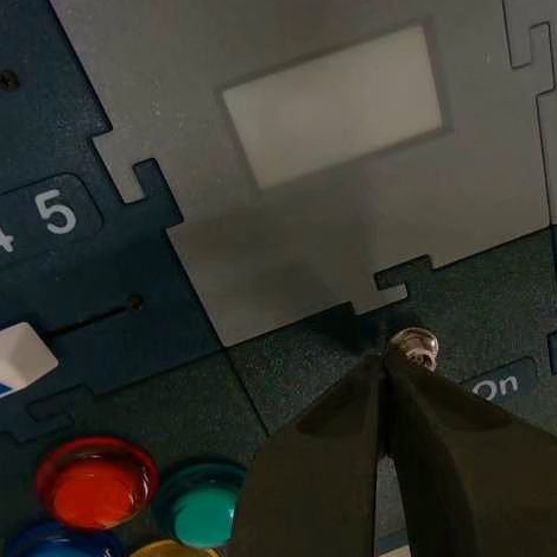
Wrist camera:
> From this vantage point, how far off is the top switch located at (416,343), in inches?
Around 6.0 in.
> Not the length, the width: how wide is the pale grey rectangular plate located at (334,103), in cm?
Probably around 2.5 cm.
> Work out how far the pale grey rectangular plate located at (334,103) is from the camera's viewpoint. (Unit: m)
The camera is 0.121 m from the pale grey rectangular plate located at (334,103).
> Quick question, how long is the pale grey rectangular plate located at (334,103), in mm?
close to 49 mm
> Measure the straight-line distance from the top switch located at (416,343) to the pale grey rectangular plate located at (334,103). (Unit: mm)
~71 mm
